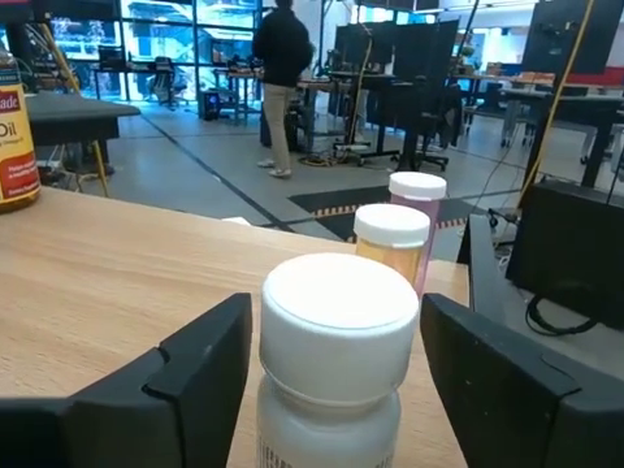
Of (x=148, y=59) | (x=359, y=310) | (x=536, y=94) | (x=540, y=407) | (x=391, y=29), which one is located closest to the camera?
(x=540, y=407)

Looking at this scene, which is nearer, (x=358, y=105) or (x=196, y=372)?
(x=196, y=372)

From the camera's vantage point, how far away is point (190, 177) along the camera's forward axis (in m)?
3.77

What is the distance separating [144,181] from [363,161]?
229.3 centimetres

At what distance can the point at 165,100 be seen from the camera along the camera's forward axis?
18.986ft

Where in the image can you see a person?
[281,78]

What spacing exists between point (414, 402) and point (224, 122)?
20.373 feet

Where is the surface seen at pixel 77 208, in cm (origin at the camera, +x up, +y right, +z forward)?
(1.9, -17.5, 30.9)

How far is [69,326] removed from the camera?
17.9 centimetres

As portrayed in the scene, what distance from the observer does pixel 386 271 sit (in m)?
0.10

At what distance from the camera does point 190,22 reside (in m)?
5.54

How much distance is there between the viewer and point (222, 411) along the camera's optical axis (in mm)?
79

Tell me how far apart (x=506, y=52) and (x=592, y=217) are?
387.9cm

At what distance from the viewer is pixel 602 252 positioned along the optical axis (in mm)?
1864

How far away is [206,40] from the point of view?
224.44 inches

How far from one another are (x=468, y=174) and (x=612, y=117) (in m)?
1.86

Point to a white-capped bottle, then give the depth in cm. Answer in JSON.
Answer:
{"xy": [337, 351], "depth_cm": 7.8}

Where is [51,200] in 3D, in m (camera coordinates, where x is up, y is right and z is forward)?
(0.026, -0.203, 0.321)

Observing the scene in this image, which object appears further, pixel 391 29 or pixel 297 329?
pixel 391 29
